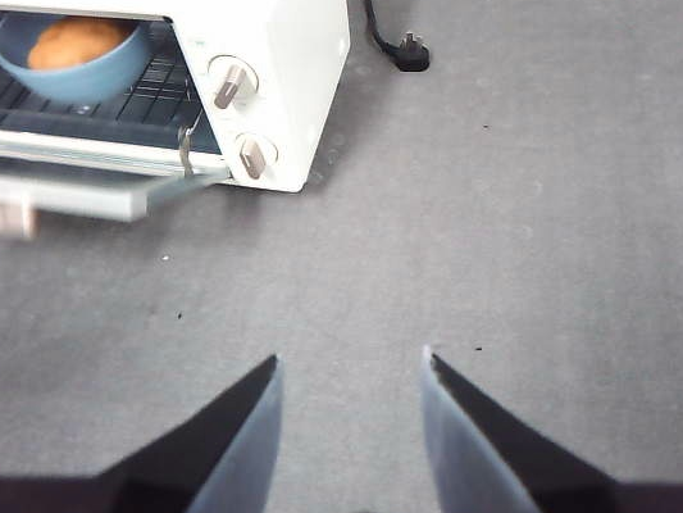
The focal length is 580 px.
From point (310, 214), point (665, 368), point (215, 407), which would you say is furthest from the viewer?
point (310, 214)

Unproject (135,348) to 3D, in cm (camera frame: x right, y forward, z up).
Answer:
(-16.8, 47.9, -7.5)

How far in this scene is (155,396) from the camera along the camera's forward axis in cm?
45.4

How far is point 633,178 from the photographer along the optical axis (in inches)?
20.81

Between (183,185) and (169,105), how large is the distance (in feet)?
0.231

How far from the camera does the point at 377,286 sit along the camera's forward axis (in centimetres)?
49.1

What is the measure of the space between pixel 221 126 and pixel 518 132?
0.966 ft

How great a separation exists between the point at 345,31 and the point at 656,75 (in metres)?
0.328

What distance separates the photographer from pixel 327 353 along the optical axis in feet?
1.515

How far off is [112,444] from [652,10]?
27.91 inches

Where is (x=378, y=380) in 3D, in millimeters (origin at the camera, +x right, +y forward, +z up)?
(29, 446, -96)

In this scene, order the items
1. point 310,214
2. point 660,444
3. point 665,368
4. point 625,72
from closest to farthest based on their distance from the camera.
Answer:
1. point 660,444
2. point 665,368
3. point 310,214
4. point 625,72

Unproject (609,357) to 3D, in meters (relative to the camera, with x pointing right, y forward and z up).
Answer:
(0.206, 0.440, -0.077)

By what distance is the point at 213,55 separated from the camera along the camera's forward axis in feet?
1.315

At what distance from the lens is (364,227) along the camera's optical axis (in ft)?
1.723

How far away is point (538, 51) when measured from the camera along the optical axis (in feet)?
2.076

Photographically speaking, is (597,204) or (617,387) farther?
(597,204)

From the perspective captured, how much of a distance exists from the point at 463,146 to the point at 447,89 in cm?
8.5

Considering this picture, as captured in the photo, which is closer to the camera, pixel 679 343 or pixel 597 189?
pixel 679 343

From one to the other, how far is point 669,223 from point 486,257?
16.3 cm

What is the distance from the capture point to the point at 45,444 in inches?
17.36

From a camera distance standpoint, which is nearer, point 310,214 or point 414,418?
point 414,418

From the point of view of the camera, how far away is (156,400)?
1.485 feet
